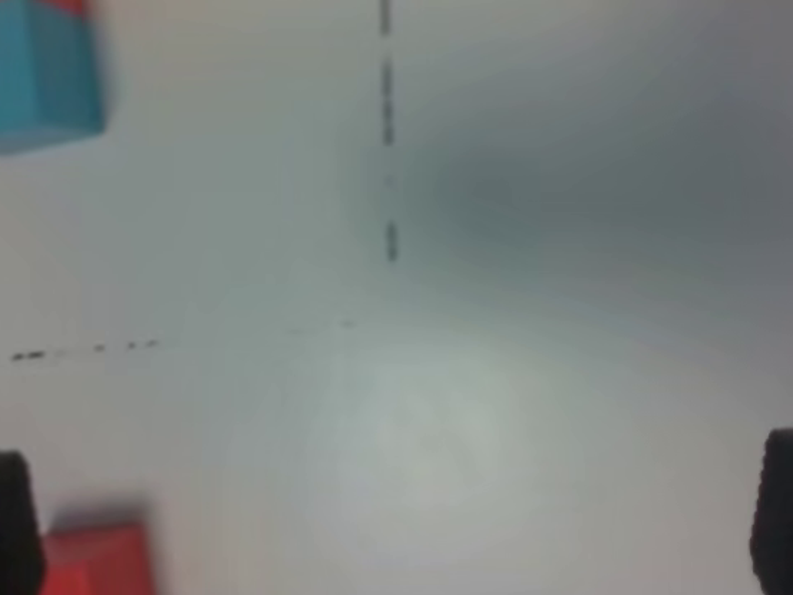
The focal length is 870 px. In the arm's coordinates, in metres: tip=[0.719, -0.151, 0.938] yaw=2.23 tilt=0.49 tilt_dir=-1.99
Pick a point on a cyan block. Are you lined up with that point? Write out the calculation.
Cyan block: at (7, 63)
Where the gripper would land: (478, 367)
Offset right in the image ≈ -0.151 m
Offset up in the image ≈ 0.099 m
Image right, in the arm's axes = (cos(yaw), sin(yaw)) = (cos(2.23), sin(2.23)) = (-0.612, 0.790)
Image up, in the arm's axes = (-sin(yaw), cos(yaw)) = (-0.790, -0.612)
Move = offset right · image right + offset up · image up = -0.151 · (-0.612, 0.790) + 0.099 · (-0.790, -0.612) = (0.014, -0.180) m
Goal = tip + move = (0.719, -0.151) + (0.014, -0.180) = (0.733, -0.331) m
Length of the move = √(0.014² + (-0.180)²) = 0.181 m
Lined up (within 0.02 m)? 0.181 ≥ 0.02, so no
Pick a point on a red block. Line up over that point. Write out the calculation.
Red block: at (96, 568)
Where the gripper would land: (478, 367)
Offset right in the image ≈ -0.129 m
Offset up in the image ≈ -0.071 m
Image right, in the arm's axes = (cos(yaw), sin(yaw)) = (cos(2.23), sin(2.23)) = (-0.612, 0.790)
Image up, in the arm's axes = (-sin(yaw), cos(yaw)) = (-0.790, -0.612)
Move = offset right · image right + offset up · image up = -0.129 · (-0.612, 0.790) + (-0.071) · (-0.790, -0.612) = (0.135, -0.058) m
Goal = tip + move = (0.719, -0.151) + (0.135, -0.058) = (0.854, -0.209) m
Length of the move = √(0.135² + (-0.058)²) = 0.147 m
Lined up already (within 0.02 m)? 0.147 ≥ 0.02, so no
